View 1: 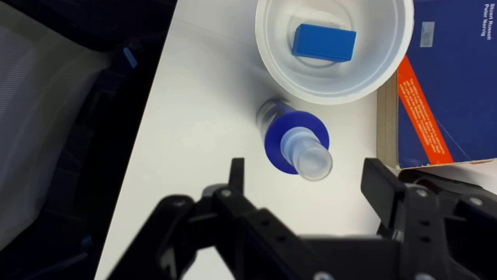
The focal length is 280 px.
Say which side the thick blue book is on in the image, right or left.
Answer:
Right.
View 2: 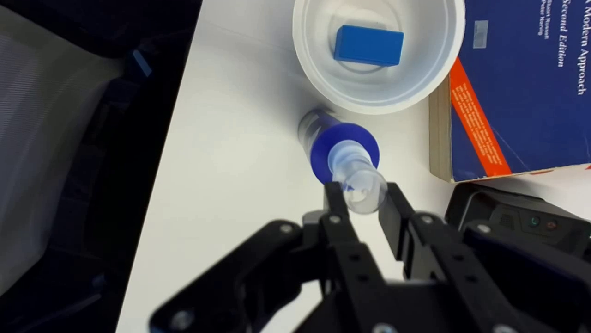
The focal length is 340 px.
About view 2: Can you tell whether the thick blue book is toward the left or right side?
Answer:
Right.
